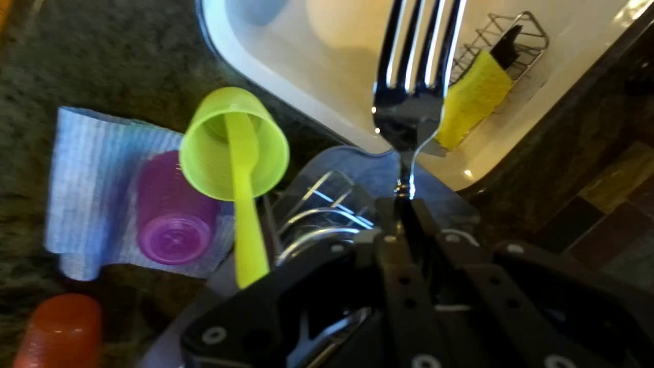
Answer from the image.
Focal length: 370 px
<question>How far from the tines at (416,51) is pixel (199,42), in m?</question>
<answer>0.212 meters or so.</answer>
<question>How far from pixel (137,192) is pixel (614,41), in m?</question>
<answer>0.577 meters or so.</answer>
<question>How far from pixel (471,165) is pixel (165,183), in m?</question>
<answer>0.395 meters or so.</answer>
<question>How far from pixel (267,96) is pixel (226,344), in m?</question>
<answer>0.309 meters or so.</answer>
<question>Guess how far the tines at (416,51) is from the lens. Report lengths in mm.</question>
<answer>Approximately 165 millimeters.</answer>
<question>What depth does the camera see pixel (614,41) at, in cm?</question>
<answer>Its depth is about 47.0 centimeters.</answer>
